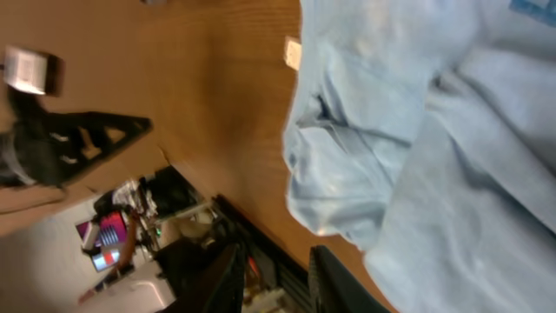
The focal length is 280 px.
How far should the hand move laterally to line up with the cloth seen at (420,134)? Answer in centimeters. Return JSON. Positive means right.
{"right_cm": 9.8}
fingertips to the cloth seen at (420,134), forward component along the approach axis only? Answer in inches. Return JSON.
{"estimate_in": 4.3}
